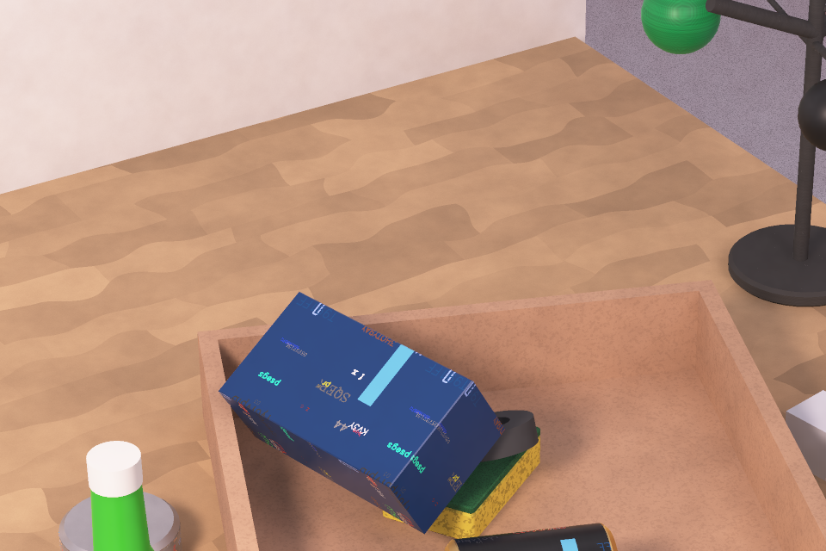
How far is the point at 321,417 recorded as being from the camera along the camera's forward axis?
1.842 meters

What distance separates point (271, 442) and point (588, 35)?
2323 mm

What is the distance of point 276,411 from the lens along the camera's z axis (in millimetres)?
1861

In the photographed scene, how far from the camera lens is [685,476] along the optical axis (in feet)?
6.376

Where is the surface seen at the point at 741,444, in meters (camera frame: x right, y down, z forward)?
(0.243, 0.125, 1.949)

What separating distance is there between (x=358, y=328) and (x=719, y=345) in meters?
0.291

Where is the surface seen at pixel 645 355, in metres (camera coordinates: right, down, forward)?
(0.181, 0.062, 2.054)

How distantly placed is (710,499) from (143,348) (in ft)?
1.595

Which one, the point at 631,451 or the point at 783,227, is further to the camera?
the point at 783,227

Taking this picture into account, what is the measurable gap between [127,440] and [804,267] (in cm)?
58.3

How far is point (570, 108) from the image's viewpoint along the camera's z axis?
2.464 m

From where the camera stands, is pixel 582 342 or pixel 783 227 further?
pixel 783 227

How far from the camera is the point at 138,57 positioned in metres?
2.349

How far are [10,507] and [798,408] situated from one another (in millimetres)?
583

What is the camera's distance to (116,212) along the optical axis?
7.568ft

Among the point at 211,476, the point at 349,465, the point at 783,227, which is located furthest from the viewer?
the point at 783,227

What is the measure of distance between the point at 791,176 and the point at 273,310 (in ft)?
5.649

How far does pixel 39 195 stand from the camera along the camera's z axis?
2335mm

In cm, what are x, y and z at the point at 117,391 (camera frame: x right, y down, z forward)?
(-23.1, 9.0, 206.0)

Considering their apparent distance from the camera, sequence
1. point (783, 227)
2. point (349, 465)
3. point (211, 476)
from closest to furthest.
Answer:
point (349, 465) → point (211, 476) → point (783, 227)

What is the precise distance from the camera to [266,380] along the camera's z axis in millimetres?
1881

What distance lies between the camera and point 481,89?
2.500m

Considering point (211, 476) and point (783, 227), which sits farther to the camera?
point (783, 227)
